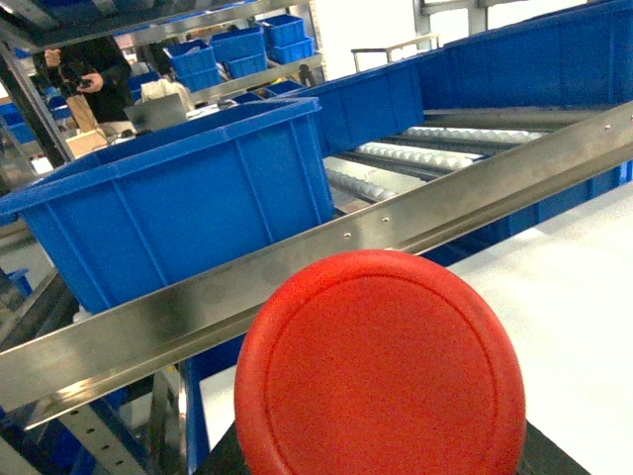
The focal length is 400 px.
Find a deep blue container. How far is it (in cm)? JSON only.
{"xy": [189, 208], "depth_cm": 46.0}
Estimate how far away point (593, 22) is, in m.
0.66
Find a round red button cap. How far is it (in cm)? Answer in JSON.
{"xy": [381, 367], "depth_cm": 7.0}
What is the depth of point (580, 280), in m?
0.58
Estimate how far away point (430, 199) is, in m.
0.55
